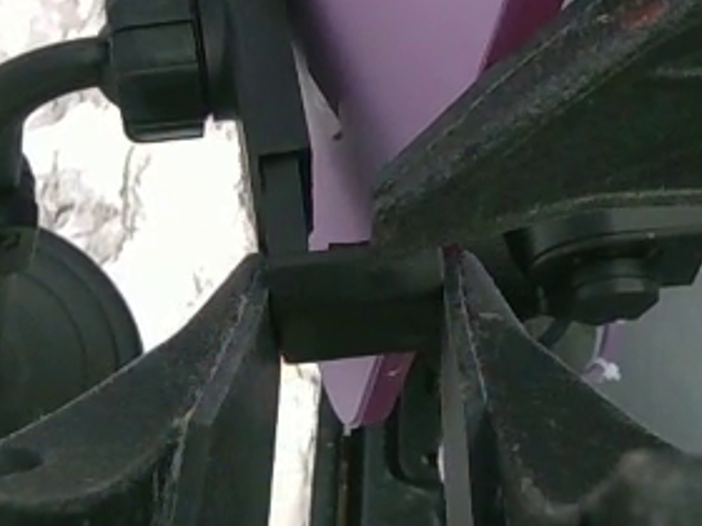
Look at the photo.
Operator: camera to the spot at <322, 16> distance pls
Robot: 144 mm
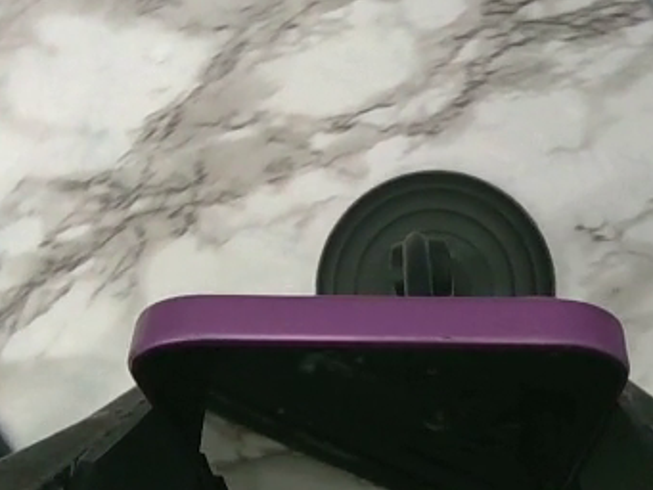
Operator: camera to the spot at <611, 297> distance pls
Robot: 343 mm
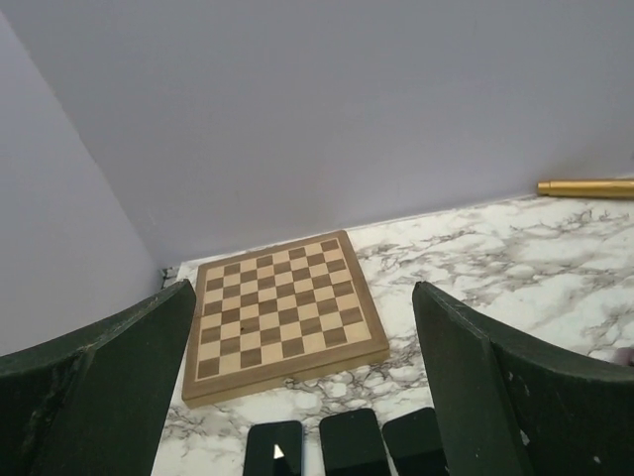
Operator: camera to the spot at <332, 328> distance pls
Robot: 564 mm
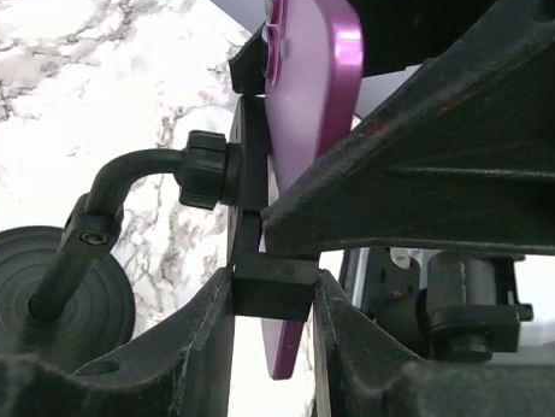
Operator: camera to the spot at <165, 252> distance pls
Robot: 364 mm
